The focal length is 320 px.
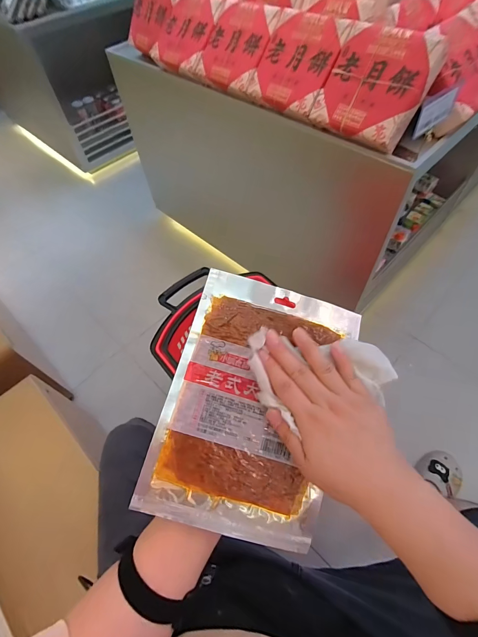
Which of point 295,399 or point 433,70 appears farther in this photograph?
point 433,70

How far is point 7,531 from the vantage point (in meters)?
0.652

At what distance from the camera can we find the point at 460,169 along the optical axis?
1238 mm

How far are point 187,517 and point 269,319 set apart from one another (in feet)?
0.683

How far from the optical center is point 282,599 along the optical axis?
0.421 meters

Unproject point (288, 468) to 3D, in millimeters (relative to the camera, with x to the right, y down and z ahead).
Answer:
(49, 148, 314)

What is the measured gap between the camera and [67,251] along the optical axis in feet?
4.616

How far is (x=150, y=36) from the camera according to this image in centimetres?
96.1

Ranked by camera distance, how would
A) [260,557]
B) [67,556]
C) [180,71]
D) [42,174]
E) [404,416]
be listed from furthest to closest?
[42,174]
[404,416]
[180,71]
[67,556]
[260,557]

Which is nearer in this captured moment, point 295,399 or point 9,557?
point 295,399

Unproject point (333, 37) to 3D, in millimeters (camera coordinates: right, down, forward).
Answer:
(198, -587, 664)

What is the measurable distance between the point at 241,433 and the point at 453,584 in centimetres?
19.6

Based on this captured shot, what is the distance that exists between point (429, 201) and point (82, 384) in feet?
4.938

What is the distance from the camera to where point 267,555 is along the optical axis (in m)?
0.471

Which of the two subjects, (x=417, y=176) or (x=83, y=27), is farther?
(x=83, y=27)

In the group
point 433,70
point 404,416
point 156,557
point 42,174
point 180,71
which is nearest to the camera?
point 156,557

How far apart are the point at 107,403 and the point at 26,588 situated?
23.79 inches

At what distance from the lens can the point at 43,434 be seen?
0.735 meters

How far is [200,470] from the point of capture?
0.307 m

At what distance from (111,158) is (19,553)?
1783 millimetres

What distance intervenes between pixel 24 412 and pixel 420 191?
5.075 feet

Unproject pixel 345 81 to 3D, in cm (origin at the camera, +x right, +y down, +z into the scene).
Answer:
(21.8, -48.4, 64.9)

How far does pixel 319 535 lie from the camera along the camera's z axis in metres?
0.857
